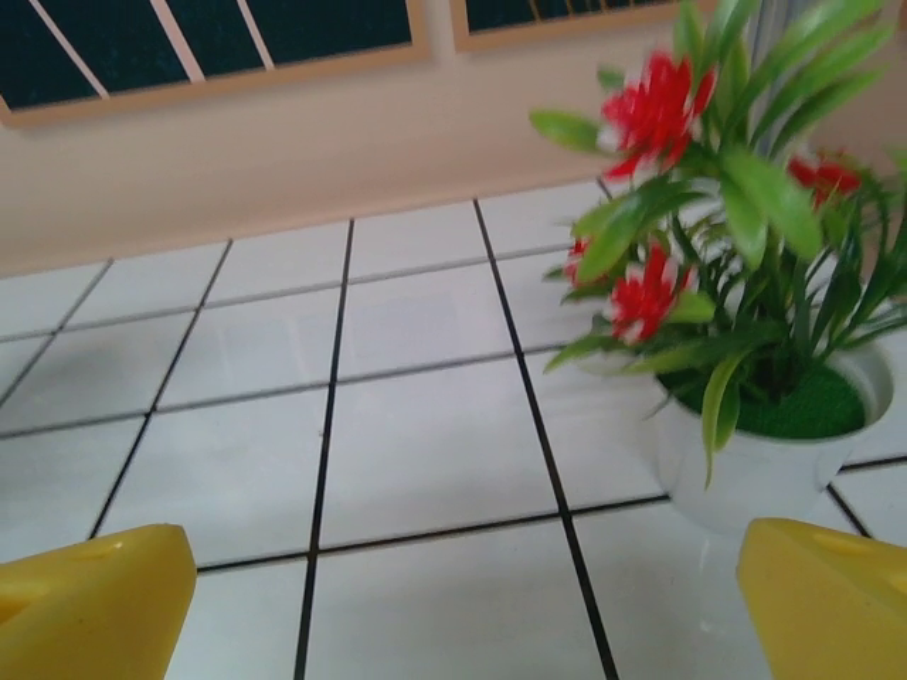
Specify the displacement of the fingertips to the potted plant at pixel (737, 326), resolved along the gripper's left-right, up-down and forward-back axes. [mm]
77 mm to the right; 8 mm up; 73 mm forward
